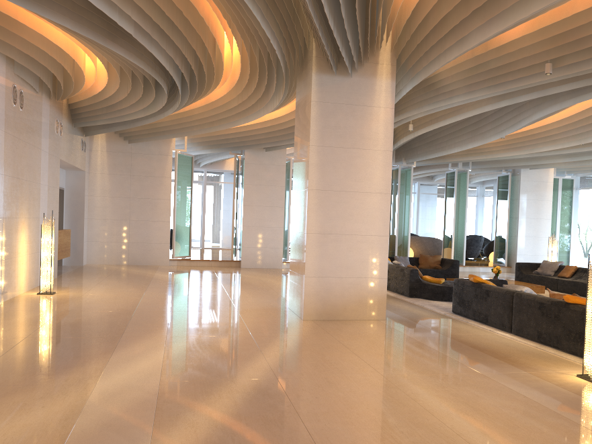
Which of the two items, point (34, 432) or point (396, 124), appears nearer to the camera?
point (34, 432)

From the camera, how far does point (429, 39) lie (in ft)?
24.7

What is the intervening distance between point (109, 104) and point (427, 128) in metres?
6.85

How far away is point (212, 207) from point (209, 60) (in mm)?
14193

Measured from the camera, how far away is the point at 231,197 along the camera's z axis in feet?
83.8

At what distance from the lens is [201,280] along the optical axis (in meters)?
13.8

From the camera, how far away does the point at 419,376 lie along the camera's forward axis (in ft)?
17.9

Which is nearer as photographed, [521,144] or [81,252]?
[521,144]

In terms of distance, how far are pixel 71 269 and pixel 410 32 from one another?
11378 millimetres

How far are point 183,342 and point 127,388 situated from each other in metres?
1.86

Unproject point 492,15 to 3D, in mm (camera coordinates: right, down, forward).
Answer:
(2022, -2125, 6114)

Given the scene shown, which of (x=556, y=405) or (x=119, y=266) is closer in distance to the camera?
(x=556, y=405)

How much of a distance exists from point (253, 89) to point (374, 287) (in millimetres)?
4423

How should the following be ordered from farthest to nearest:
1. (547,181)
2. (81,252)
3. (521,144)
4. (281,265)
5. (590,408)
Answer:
(547,181) > (281,265) > (81,252) > (521,144) > (590,408)

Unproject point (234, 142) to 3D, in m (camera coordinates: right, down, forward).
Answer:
(-1.81, -2.32, 17.77)

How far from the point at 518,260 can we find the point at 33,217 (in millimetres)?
14917

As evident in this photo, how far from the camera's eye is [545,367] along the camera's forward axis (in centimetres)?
595

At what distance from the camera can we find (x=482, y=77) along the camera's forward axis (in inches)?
353

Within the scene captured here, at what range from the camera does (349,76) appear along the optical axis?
339 inches

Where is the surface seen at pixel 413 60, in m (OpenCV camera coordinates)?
(1.64, -2.26, 8.32)

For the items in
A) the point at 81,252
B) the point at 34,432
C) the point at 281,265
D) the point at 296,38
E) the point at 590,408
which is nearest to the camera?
the point at 34,432

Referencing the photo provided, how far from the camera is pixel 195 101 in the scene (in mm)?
12682

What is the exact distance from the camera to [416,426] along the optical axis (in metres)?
4.06
